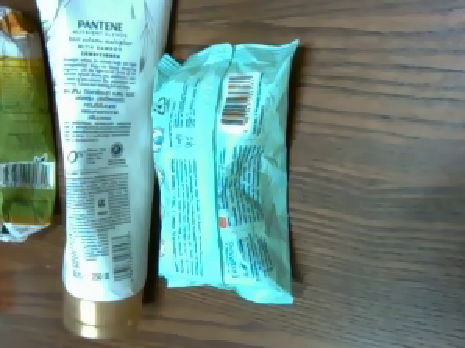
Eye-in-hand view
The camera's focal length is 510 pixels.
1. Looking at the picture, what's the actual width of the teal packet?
about 66 mm
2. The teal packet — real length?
about 120 mm
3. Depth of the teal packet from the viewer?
about 236 mm
